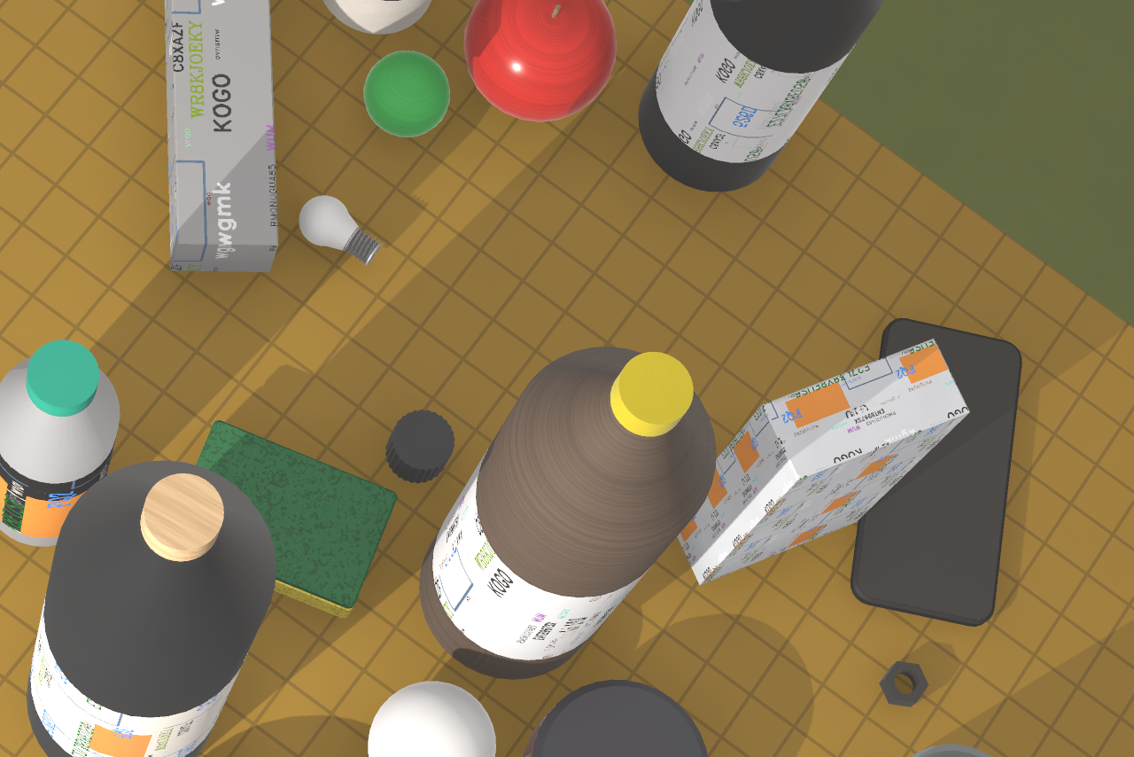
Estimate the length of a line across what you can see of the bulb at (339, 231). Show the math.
Real span ~ 4.2 cm
Opposite edges: (303, 206), (375, 255)
Apparent span = sqrt((375 - 303)**2 + (255 - 206)**2) = 87 px
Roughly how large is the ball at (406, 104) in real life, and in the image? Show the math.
Real span ~ 4.2 cm
Opposite edges: (406, 50), (406, 136)
Apparent span = 136 - 50 = 86 px
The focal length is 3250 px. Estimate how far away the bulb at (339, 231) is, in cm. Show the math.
Distance = focal length * real span / apparent span = 3250 * 4.2 / 87 = 156.9 cm
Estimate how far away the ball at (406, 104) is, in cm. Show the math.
Distance = focal length * real span / apparent span = 3250 * 4.2 / 86 = 158.7 cm
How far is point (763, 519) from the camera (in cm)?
147.6
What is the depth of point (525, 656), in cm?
150.3
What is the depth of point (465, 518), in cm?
143.2
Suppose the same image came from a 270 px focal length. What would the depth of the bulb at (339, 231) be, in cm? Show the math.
Distance = focal length * real span / apparent span = 270 * 4.2 / 87 = 13.0 cm
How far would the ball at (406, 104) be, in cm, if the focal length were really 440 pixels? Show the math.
Distance = focal length * real span / apparent span = 440 * 4.2 / 86 = 21.5 cm
